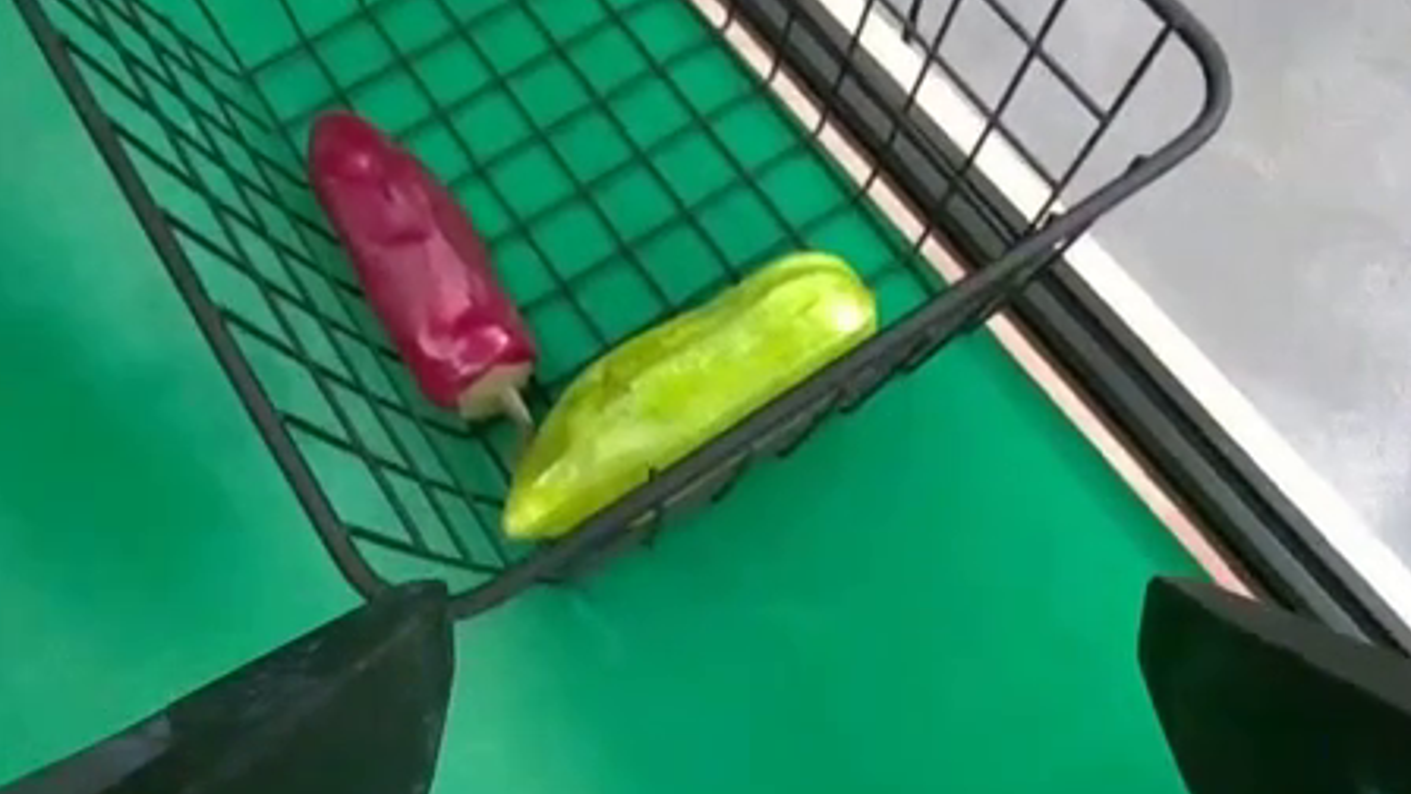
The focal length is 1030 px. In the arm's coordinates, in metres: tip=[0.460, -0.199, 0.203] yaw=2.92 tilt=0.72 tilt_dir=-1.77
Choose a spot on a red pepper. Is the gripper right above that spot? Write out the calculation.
Red pepper: pixel (436, 297)
Spot straight below the gripper: (767, 759)
Offset right in the image ~ -0.102 m
Offset up in the image ~ 0.134 m
Image right, in the arm's axes = (cos(yaw), sin(yaw)) = (cos(2.92), sin(2.92)) = (-0.976, 0.220)
Image up, in the arm's axes = (-sin(yaw), cos(yaw)) = (-0.220, -0.976)
Move = offset right * image right + offset up * image up = -0.102 * (-0.976, 0.220) + 0.134 * (-0.220, -0.976) = (0.070, -0.153) m
New position = tip + move = (0.460, -0.199) + (0.070, -0.153) = (0.530, -0.352) m
Length of the move = sqrt(0.070**2 + (-0.153)**2) = 0.168 m
Lined up (within 0.02 m)? 0.168 >= 0.02, so no
